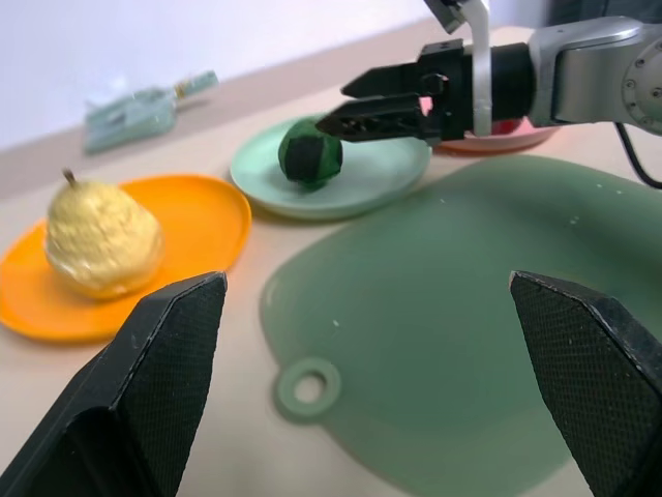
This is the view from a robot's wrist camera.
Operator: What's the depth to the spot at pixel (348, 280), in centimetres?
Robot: Around 28.1 centimetres.
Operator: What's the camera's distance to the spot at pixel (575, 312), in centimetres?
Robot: Around 7.5 centimetres.
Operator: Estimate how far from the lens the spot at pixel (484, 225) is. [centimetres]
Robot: Around 31.0 centimetres.
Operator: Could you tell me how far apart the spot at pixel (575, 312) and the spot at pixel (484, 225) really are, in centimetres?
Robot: Around 24.7 centimetres.
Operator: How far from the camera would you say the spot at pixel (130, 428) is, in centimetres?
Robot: Around 5.8 centimetres.
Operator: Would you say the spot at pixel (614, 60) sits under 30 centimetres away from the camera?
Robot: Yep.
